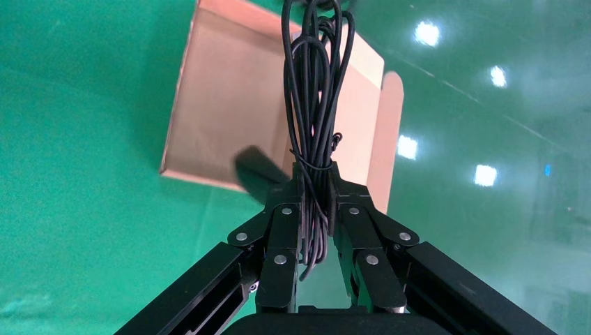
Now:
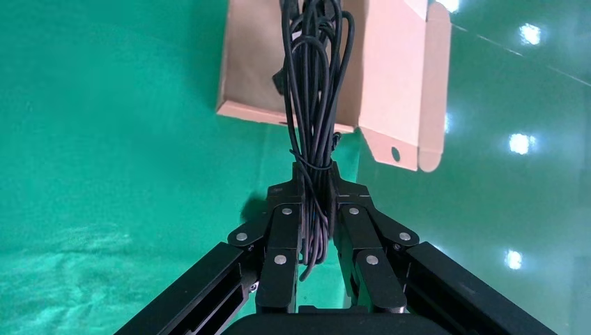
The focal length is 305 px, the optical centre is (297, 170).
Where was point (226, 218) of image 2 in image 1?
[165, 275]
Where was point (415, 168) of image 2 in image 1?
hidden
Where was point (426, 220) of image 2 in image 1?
hidden
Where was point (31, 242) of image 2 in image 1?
out of view
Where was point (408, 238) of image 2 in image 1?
on the gripper
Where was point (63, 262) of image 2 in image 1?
out of view
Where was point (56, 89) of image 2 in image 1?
out of view
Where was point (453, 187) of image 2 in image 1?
hidden
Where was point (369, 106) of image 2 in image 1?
hidden
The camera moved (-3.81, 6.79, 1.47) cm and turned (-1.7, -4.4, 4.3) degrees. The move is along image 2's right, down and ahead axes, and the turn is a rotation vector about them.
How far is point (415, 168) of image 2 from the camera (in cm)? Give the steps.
Same point in image 1: hidden, so can't triangulate
Estimated depth ≈ 49.1 cm
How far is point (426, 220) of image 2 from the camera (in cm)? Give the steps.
Same point in image 1: hidden, so can't triangulate
Estimated depth ≈ 50.0 cm
